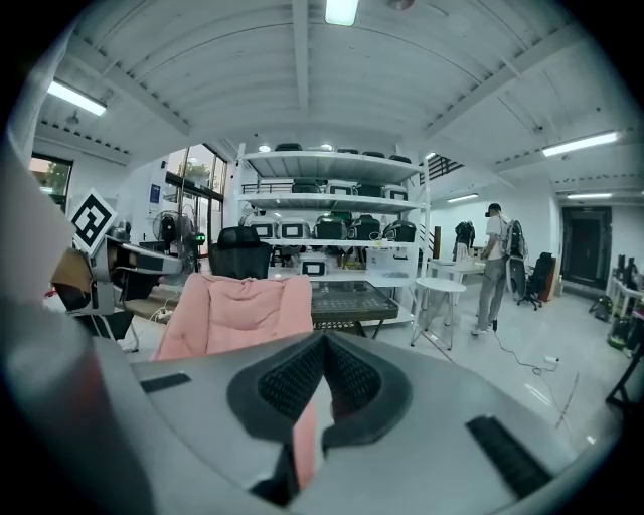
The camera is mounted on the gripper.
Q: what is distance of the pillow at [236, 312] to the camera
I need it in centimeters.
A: 63.9 cm
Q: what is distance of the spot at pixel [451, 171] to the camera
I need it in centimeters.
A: 342.7 cm
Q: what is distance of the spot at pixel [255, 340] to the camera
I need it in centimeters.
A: 62.2 cm
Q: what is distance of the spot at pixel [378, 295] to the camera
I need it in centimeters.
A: 107.9 cm
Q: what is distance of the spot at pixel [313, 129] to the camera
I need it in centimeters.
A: 190.4 cm
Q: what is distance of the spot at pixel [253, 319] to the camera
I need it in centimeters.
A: 64.6 cm
